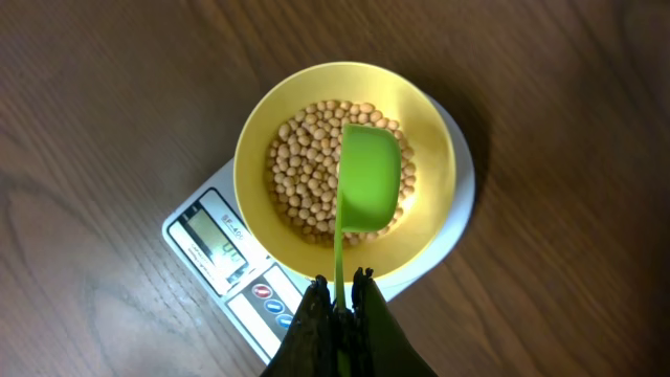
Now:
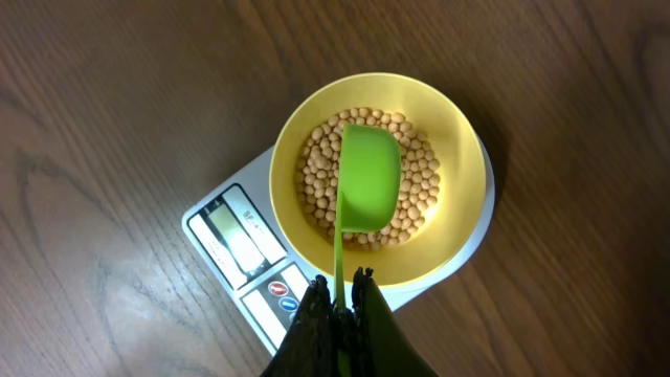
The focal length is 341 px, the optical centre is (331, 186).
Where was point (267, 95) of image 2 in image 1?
[239, 96]
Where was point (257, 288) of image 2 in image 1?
[241, 292]
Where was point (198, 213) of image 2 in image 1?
[177, 220]
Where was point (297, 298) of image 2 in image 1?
[282, 300]
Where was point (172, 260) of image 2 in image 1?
[157, 269]
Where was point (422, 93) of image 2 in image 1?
[385, 80]
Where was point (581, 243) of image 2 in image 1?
[573, 224]
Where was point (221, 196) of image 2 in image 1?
[198, 201]
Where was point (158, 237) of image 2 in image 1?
[142, 247]
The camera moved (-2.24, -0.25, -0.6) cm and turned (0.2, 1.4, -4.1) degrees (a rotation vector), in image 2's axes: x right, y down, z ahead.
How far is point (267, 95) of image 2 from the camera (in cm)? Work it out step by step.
In image 1: (239, 96)
Lens distortion: small
Without the rotation = (239, 96) rotated by (-0.2, -1.4, 4.1) degrees = (237, 90)
Parallax in x = 237 - 267 = -30 px
Pixels from centre = 237 - 331 = -94 px
Depth = (focal length * move right - pixels from centre * move ahead) / parallax = (341 * (-2.24) - (-94) * (-0.6)) / (-30) = (-763.84 - 56.4) / (-30) = -820.24 / (-30) = 27.3 cm
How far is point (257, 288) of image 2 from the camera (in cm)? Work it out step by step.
In image 1: (241, 292)
Lens distortion: small
Without the rotation = (241, 292) rotated by (-0.2, -1.4, 4.1) degrees = (224, 287)
Parallax in x = 224 - 257 = -33 px
Pixels from centre = 224 - 331 = -107 px
Depth = (focal length * move right - pixels from centre * move ahead) / parallax = (341 * (-2.24) - (-107) * (-0.6)) / (-33) = (-763.84 - 64.2) / (-33) = -828.04 / (-33) = 25.1 cm
